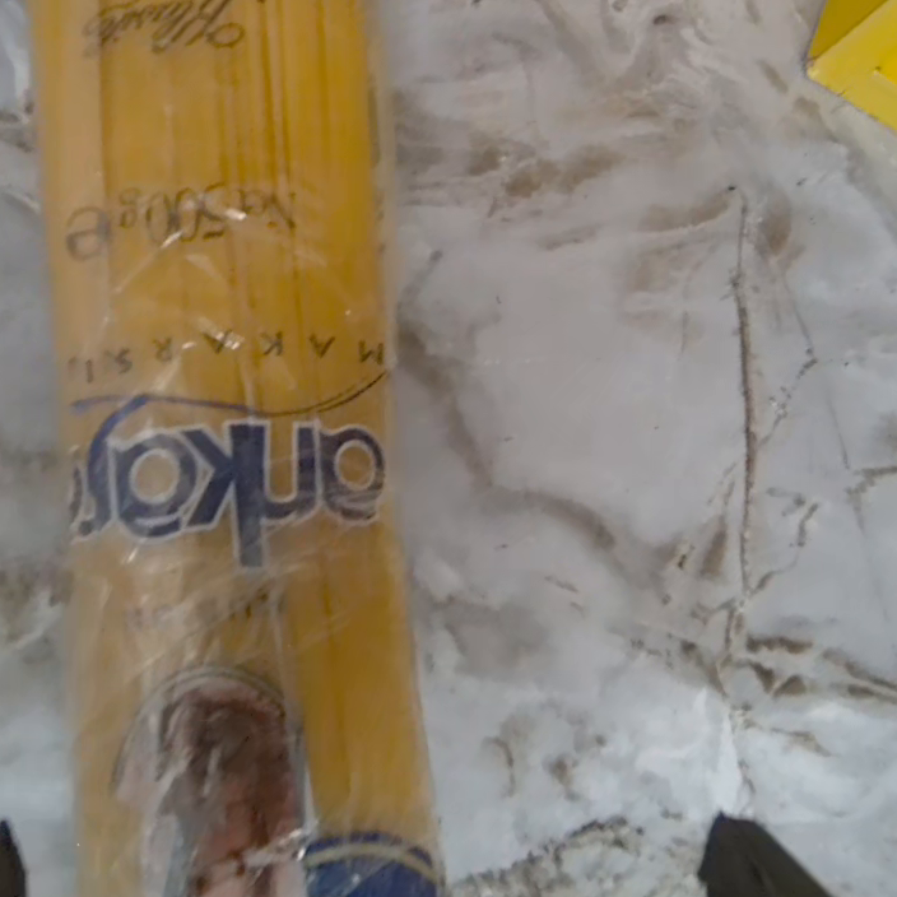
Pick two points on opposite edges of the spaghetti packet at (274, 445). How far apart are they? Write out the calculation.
Actual span ≈ 5.8 cm
Edge pixels: (69, 458), (388, 439)
Span in the image = √((388 − 69)² + (458 − 439)²) = 320 px
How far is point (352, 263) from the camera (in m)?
0.162
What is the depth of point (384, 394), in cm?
16.5
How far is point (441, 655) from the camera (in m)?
0.182
